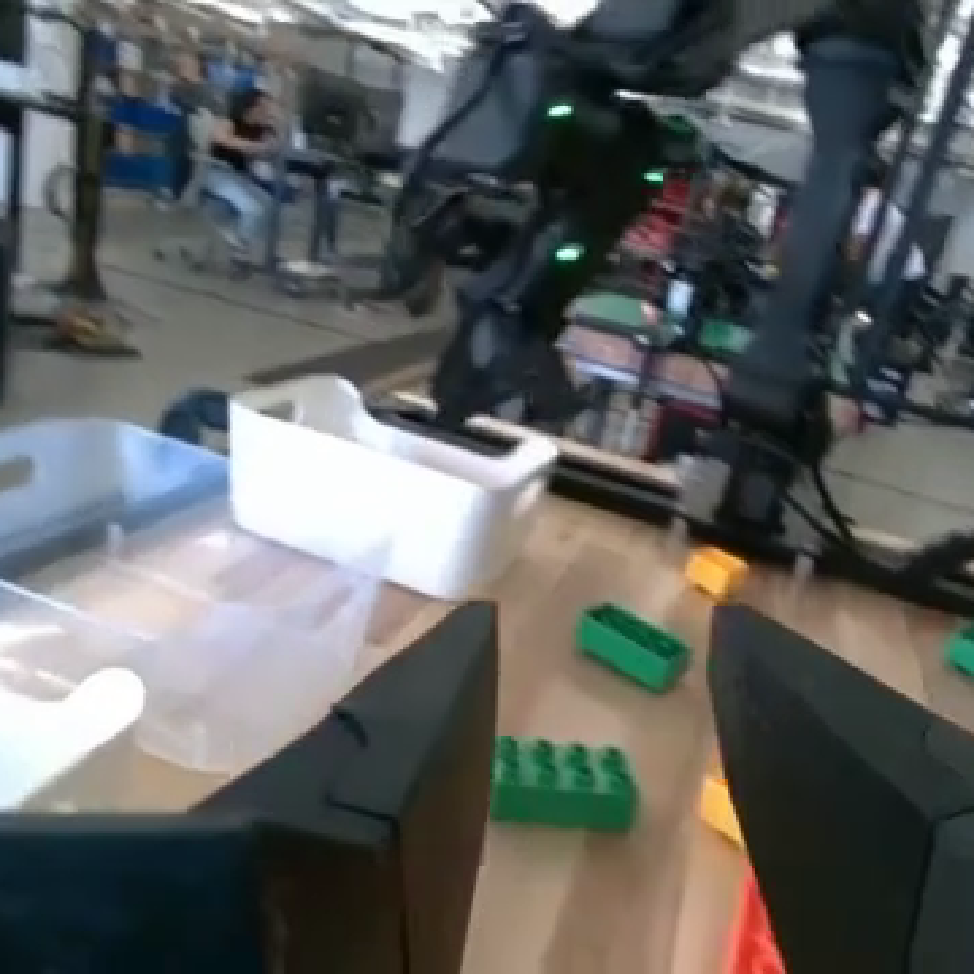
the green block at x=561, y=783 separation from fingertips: 28 cm.
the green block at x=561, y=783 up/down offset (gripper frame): Down 18 cm.
